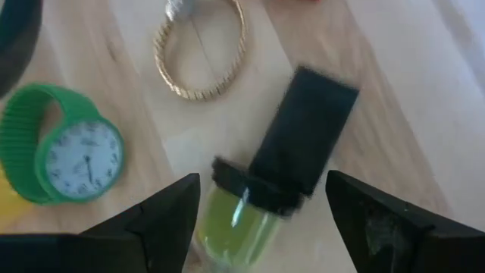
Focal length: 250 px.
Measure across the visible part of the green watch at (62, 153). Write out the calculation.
Physical size ≈ 5.9 cm
Endpoints: (62, 87), (62, 202)
Size in pixels = 202 - 87 = 115 px
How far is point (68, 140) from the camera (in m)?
0.115
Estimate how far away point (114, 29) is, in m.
0.154
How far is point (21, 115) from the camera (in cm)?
13.5
